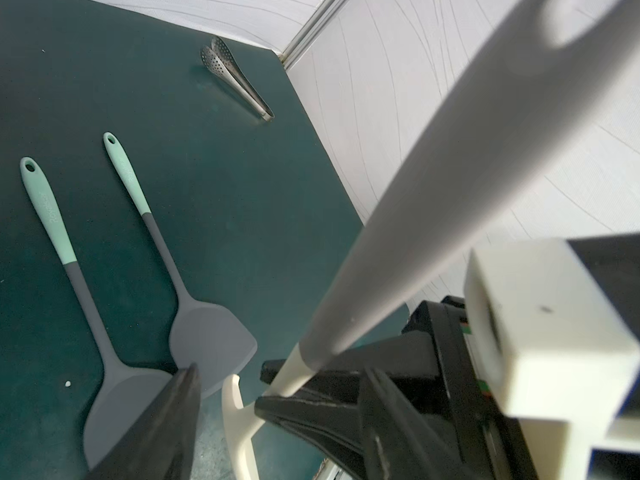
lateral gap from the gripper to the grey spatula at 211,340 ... Left by 7.9 centimetres.
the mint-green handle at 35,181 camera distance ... 29.3 centimetres.
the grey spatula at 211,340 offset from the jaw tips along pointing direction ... 17.9 centimetres.
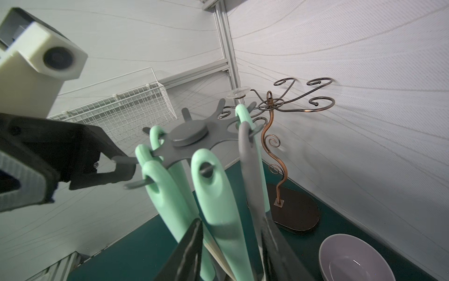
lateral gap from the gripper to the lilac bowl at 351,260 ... Right by 25.7 centimetres.
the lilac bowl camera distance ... 33.4 centimetres.
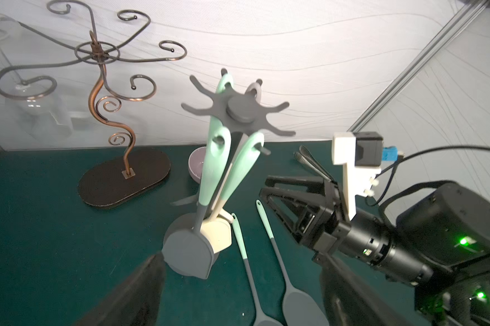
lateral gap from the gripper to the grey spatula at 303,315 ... Right by 13.8 centimetres.
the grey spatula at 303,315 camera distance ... 42.0 centimetres.
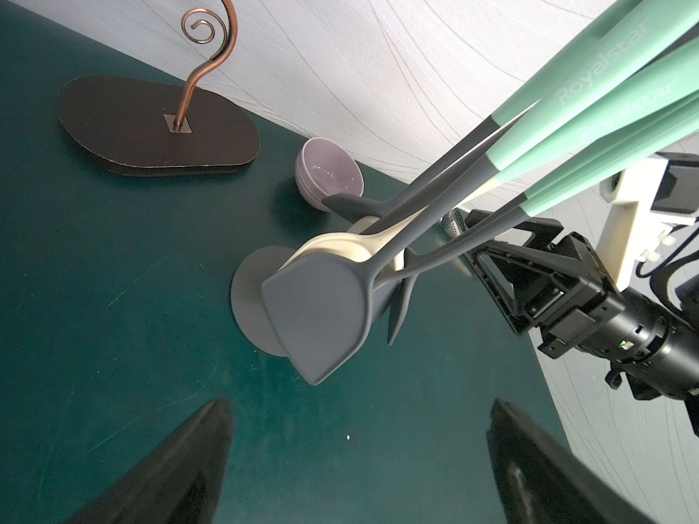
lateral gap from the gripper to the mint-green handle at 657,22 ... Right by 9.6 centimetres.
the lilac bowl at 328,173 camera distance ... 49.2 centimetres.
